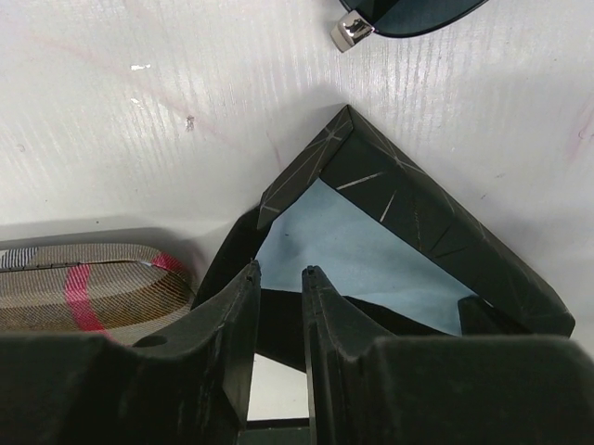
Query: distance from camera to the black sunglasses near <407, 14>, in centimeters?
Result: 10 cm
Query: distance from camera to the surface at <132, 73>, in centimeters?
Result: 13 cm
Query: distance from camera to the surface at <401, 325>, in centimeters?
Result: 19 cm
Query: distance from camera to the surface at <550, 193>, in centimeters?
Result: 16 cm
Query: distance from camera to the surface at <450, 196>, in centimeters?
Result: 15 cm
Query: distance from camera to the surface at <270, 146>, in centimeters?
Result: 15 cm
